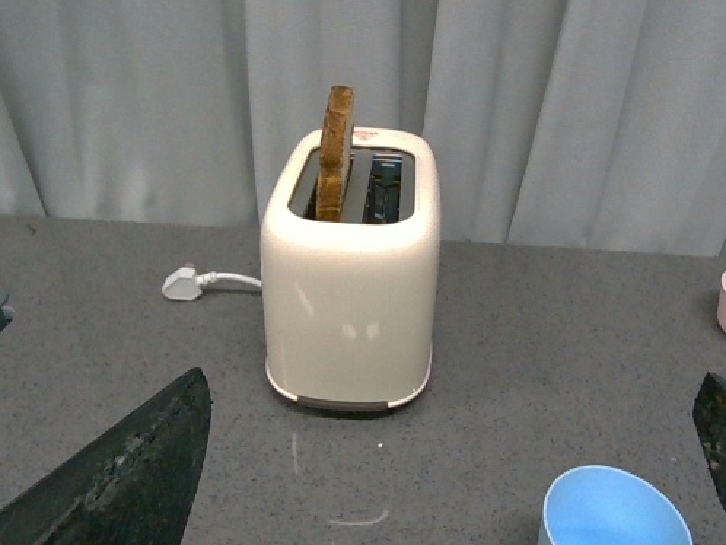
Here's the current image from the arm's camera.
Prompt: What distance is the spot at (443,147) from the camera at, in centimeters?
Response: 64.1 cm

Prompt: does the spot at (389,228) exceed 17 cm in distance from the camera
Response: yes

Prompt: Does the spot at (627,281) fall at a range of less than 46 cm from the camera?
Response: no

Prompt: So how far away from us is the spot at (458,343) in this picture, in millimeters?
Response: 541 mm

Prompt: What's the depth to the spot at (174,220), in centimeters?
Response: 73.7 cm

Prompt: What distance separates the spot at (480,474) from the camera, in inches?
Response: 16.4 in

